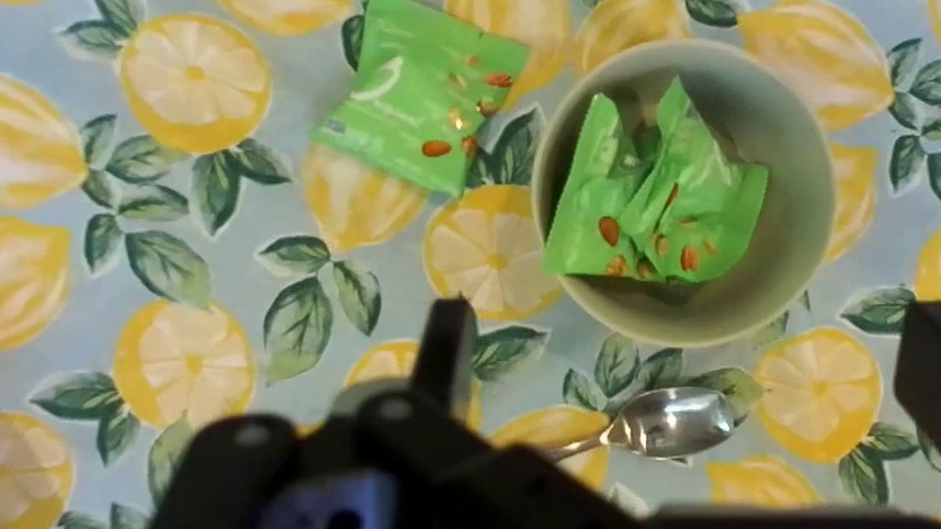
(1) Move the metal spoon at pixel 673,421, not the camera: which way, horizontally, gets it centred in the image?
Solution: left
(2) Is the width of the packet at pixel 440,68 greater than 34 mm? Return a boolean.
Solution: true
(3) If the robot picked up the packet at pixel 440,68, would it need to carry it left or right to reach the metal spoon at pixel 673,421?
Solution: right
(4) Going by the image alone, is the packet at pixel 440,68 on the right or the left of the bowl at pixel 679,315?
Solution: left
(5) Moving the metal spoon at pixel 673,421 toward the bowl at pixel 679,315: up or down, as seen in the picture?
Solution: up
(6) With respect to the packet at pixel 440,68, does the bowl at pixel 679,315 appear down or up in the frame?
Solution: down
